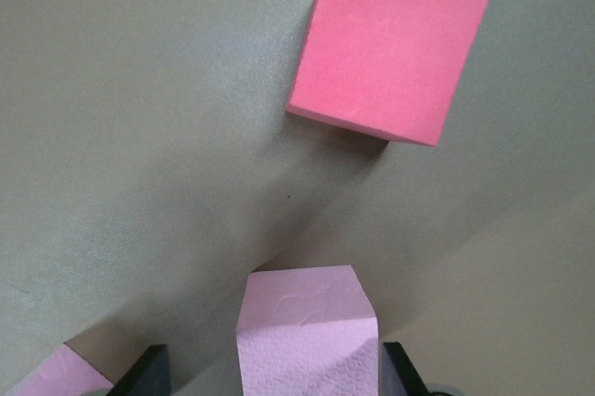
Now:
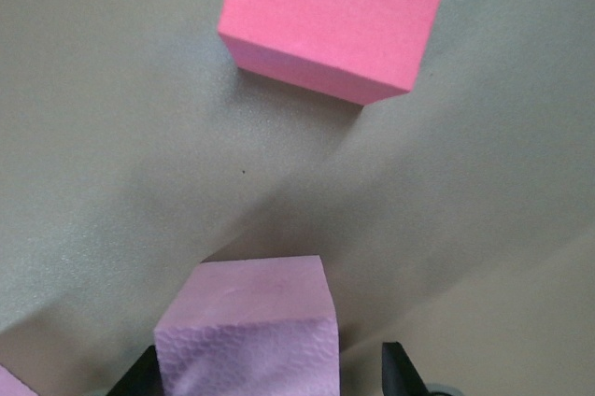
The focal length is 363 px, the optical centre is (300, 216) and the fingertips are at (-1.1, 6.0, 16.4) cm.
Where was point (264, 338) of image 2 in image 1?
[320, 335]
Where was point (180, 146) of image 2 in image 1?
[235, 175]
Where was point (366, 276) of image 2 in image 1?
[389, 281]
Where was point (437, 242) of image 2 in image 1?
[449, 252]
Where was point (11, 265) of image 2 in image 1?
[91, 275]
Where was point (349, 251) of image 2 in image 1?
[375, 260]
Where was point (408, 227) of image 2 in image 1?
[425, 240]
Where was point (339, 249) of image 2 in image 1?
[366, 259]
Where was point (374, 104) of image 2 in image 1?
[399, 141]
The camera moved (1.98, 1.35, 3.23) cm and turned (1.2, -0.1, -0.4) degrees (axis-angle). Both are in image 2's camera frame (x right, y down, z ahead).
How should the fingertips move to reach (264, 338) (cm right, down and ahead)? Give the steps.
In image 1: (320, 335)
Lens distortion: small
Without the rotation = (320, 335) rotated by (-1.2, 0.1, 0.4) degrees = (320, 344)
Disparity in x = 320 - 264 = 56 px
Pixels from centre = 320 - 300 = 20 px
Depth = (focal length * move right - pixels from centre * move ahead) / disparity = (363 * 1.98 - 20 * 3.23) / 56 = (718.74 - 64.6) / 56 = 654.14 / 56 = 11.7 cm
Right of the camera = (x - centre x) * depth / focal length = (264 - 300) * 11.7 / 363 = -1.2 cm
Down from the camera = (y - centre y) * depth / focal length = (338 - 216) * 11.7 / 363 = 3.9 cm
From the fingertips = (right, down, depth) - fingertips = (-1.2, 3.9, 11.7) - (-1.1, 6.0, 16.4) = (-0.1, -2.1, -4.7) cm
Between the fingers? no
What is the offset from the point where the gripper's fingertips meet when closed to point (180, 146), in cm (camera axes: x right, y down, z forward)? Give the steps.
In image 1: (235, 175)
Lens distortion: small
Without the rotation = (235, 175) rotated by (-1.2, 0.1, 0.4) degrees = (236, 182)
Disparity in x = 236 - 180 = 56 px
Pixels from centre = 236 - 300 = -64 px
Depth = (focal length * move right - pixels from centre * move ahead) / disparity = (363 * 1.98 - (-64) * 3.23) / 56 = (718.74 - (-206.72)) / 56 = 925.46 / 56 = 16.5 cm
Right of the camera = (x - centre x) * depth / focal length = (180 - 300) * 16.5 / 363 = -5.5 cm
Down from the camera = (y - centre y) * depth / focal length = (146 - 216) * 16.5 / 363 = -3.2 cm
From the fingertips = (right, down, depth) - fingertips = (-5.5, -3.2, 16.5) - (-1.1, 6.0, 16.4) = (-4.4, -9.2, 0.1) cm
Between the fingers? no
